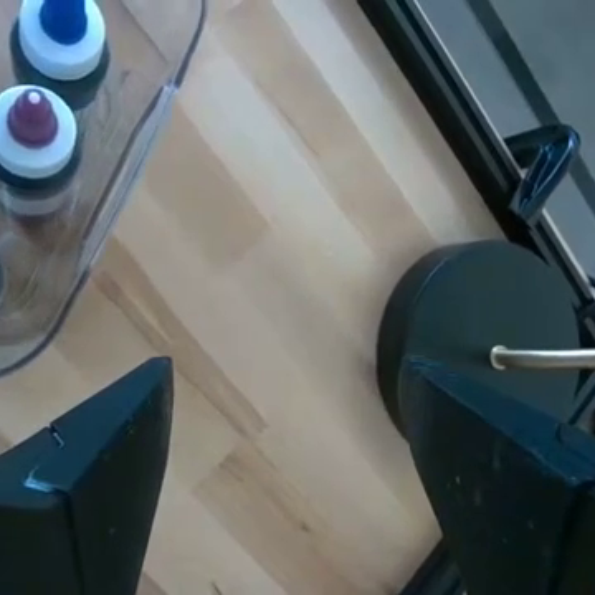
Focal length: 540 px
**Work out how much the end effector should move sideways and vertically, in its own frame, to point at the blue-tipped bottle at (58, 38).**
The gripper should go 7.4 centimeters to the left and 7.3 centimeters up.

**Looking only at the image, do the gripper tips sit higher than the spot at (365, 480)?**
Yes.

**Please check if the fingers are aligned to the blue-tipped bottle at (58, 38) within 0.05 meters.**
No

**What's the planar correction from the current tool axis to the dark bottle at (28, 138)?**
The in-plane displacement from the gripper axis to the dark bottle at (28, 138) amounts to 8.1 centimeters to the left and 4.3 centimeters up.

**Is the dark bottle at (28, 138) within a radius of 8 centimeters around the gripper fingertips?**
No

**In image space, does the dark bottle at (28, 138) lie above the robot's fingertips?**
Yes.

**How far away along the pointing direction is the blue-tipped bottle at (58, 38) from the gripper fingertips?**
That'd be 9.9 centimeters.

